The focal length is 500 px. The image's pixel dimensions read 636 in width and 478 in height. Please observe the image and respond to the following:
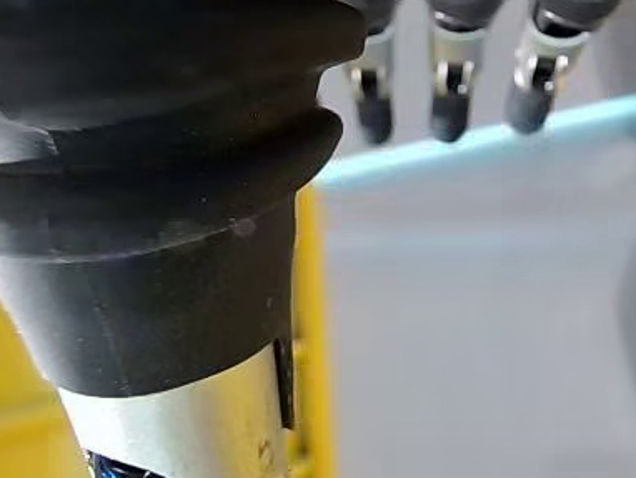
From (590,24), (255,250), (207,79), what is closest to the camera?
(207,79)

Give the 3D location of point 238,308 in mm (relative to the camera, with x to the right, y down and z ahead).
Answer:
(-12, 11, 81)

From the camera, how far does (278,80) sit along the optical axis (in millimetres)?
62

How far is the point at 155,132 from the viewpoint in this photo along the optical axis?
0.06m

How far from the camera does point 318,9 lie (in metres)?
0.06

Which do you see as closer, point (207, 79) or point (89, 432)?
point (207, 79)

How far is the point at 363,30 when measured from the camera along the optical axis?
2.87 inches

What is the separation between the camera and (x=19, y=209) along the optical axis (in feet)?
0.20

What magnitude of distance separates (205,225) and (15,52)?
0.03 metres

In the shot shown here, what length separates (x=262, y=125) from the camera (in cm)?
6.3

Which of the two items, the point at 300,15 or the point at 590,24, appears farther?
the point at 590,24

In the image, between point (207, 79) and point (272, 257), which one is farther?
point (272, 257)

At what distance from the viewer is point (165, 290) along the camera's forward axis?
75 mm

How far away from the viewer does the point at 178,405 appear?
85 mm

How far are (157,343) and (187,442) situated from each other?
0.02 m

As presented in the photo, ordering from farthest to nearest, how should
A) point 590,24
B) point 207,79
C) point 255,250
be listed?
1. point 590,24
2. point 255,250
3. point 207,79

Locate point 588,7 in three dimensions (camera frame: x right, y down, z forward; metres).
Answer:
(0.069, -0.059, 0.119)

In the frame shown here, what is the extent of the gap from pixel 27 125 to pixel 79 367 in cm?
3.9

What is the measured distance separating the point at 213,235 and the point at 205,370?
0.02 meters

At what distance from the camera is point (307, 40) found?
6.1 cm

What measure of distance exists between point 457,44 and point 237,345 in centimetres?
12.2

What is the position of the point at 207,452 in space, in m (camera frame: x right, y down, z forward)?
(-0.018, 0.035, 0.089)
